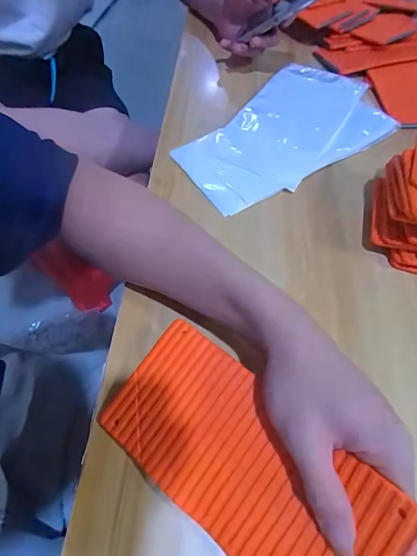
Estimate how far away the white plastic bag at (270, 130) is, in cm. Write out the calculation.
Endpoints: (208, 201), (365, 83)
Real size ≈ 26.8 cm
Size in the image = √((365 − 208)² + (201 − 83)²) = 196 px
Focal length ≈ 320 px
Depth = focal length × real size / size in the image = 320 × 26.8 / 196 = 43.8 cm
